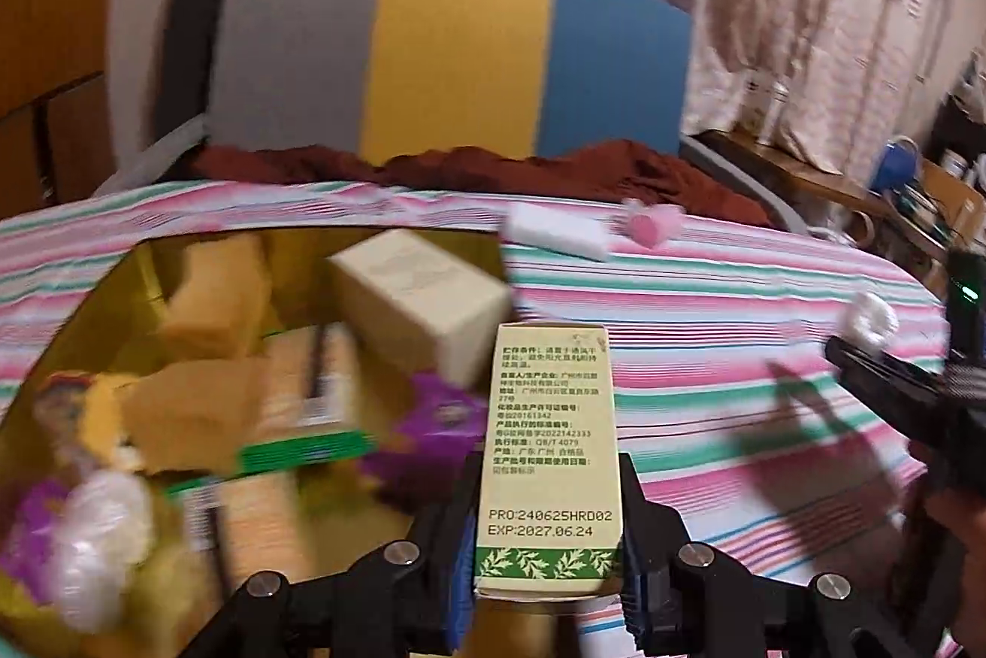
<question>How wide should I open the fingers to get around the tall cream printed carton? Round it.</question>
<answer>Approximately 3 cm</answer>
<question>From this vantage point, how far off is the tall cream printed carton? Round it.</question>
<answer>Approximately 10 cm</answer>
